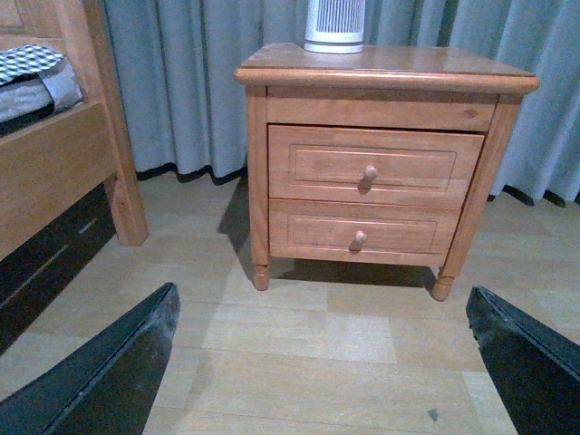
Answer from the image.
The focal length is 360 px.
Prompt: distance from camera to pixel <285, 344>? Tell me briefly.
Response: Approximately 70.8 cm.

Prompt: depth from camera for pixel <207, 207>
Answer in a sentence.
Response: I'd say 116.7 cm.

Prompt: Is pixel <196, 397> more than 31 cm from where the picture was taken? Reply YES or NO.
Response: YES

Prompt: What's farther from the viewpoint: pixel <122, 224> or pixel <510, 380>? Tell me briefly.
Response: Pixel <122, 224>.

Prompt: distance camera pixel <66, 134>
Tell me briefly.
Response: 66.5 cm, roughly.

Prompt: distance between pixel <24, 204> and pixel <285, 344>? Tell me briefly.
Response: approx 52.1 cm

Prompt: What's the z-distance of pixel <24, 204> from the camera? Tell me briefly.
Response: Approximately 58.9 cm.

